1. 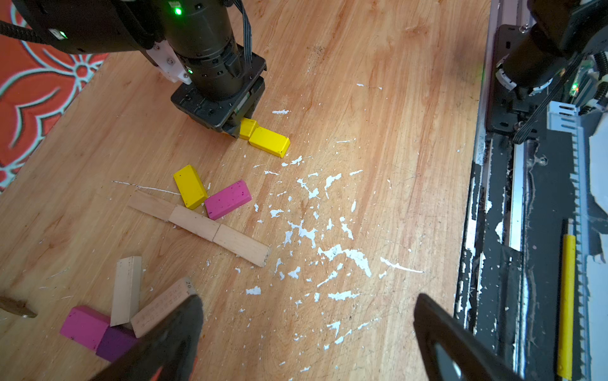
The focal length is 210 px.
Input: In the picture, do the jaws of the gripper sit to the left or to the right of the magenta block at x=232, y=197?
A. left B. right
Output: B.
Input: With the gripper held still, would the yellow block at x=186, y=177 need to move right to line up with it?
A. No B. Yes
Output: B.
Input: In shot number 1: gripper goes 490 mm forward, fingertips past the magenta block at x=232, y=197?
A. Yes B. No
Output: A.
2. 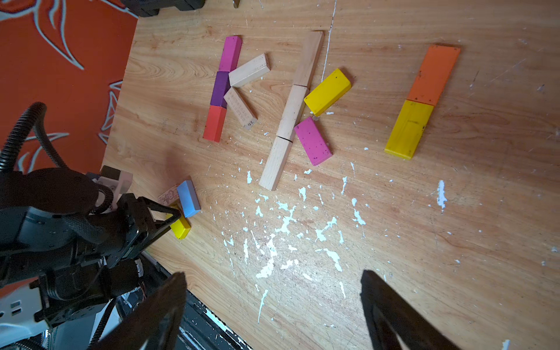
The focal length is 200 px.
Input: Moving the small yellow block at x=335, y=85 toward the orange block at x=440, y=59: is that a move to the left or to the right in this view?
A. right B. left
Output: A.
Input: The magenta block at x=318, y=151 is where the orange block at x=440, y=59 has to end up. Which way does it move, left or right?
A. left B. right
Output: A.
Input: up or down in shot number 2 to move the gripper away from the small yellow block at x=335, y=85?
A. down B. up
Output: A.
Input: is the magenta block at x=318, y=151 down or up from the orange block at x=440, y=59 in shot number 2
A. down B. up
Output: A.
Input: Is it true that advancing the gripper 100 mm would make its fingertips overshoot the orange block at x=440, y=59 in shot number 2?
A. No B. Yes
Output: A.
